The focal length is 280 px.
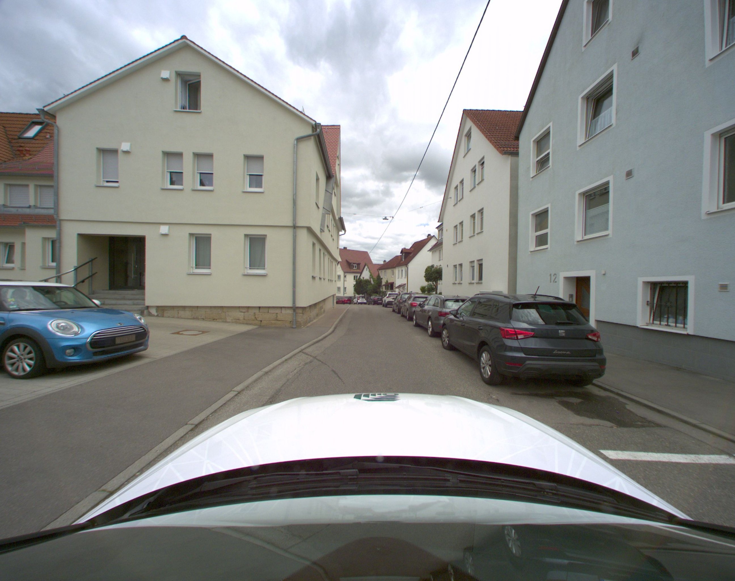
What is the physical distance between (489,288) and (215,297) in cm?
1237

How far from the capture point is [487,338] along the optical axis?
15.5 ft

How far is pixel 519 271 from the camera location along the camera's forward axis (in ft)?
36.8

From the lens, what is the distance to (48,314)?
442 cm

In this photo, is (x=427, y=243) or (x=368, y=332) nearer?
(x=368, y=332)

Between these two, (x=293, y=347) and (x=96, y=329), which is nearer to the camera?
(x=96, y=329)

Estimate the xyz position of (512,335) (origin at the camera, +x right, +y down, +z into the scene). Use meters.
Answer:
(2.17, 0.72, 4.26)

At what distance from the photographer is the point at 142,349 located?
205 inches

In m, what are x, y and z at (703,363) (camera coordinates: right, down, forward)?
(6.09, 1.35, 5.07)

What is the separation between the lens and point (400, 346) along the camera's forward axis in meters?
7.45

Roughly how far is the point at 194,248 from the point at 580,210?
1300 cm

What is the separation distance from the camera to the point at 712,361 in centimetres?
494

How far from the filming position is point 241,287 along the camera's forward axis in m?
10.2

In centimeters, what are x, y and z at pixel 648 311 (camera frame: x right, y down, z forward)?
(622, 51, 620)

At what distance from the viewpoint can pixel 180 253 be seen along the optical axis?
10068mm

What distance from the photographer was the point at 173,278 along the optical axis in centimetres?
1005

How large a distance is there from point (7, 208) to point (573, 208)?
22835 millimetres

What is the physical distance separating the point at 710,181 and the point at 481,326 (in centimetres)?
494

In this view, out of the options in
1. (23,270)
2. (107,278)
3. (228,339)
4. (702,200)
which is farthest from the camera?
(23,270)

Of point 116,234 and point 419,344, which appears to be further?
point 116,234

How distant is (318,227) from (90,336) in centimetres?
897

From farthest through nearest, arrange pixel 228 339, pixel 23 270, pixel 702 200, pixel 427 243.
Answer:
pixel 427 243 → pixel 23 270 → pixel 228 339 → pixel 702 200

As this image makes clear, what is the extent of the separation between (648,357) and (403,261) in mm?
38211
